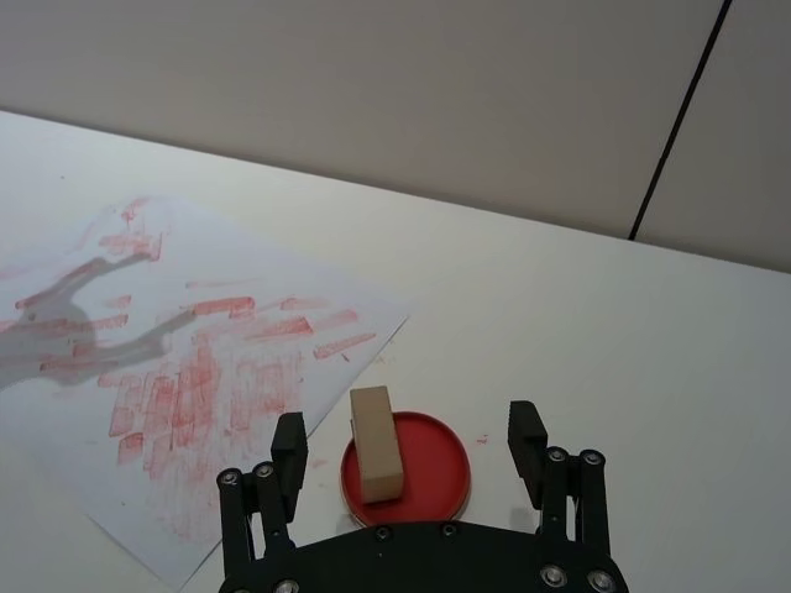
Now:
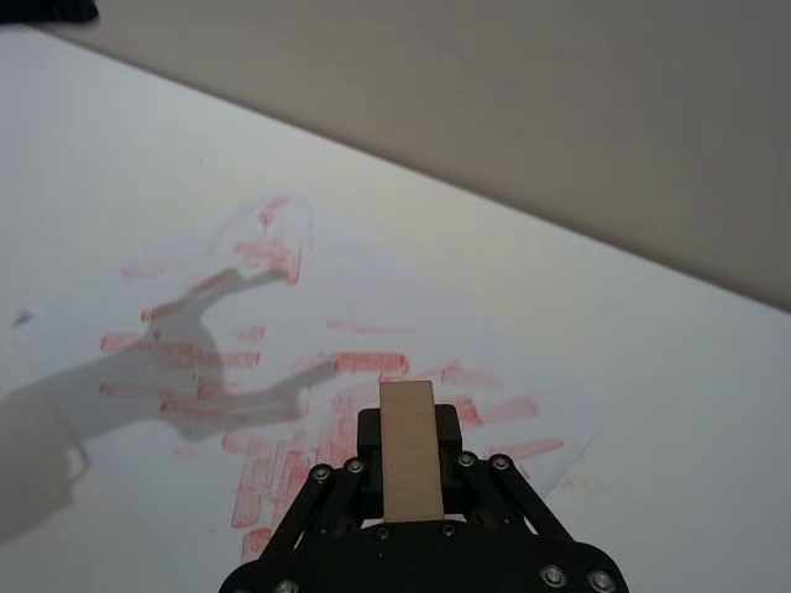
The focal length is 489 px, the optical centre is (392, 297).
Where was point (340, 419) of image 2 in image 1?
[198, 349]
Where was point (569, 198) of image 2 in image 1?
[382, 163]
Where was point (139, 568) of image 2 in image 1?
[30, 480]
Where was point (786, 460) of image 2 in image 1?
[538, 316]
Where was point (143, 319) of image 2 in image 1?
[18, 307]
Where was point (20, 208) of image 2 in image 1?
out of view
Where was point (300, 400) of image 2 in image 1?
[164, 342]
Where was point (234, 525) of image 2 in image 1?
[111, 435]
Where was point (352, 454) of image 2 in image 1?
[208, 369]
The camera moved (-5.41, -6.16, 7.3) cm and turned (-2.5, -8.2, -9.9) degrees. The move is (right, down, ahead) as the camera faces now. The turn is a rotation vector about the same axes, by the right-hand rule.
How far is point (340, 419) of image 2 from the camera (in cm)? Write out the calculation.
Same point in image 1: (198, 349)
Lens distortion: small
Without the rotation = (198, 349) rotated by (2.5, 8.2, 9.9) degrees = (271, 299)
Disparity in y = 299 - 419 = -120 px
Pixels from centre = 299 - 297 = 2 px
Depth = (focal length * move down - pixels from centre * move ahead) / disparity = (489 * (-6.16) - 2 * 7.3) / (-120) = (-3012.24 - 14.6) / (-120) = -3026.84 / (-120) = 25.2 cm
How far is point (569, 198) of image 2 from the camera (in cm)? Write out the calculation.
Same point in image 1: (382, 163)
Lens distortion: small
Without the rotation = (382, 163) rotated by (2.5, 8.2, 9.9) degrees = (478, 145)
Disparity in x = 478 - 569 = -91 px
Pixels from centre = 478 - 392 = 86 px
Depth = (focal length * move right - pixels from centre * move ahead) / disparity = (489 * (-5.41) - 86 * 7.3) / (-91) = (-2645.49 - 627.8) / (-91) = -3273.29 / (-91) = 36.0 cm
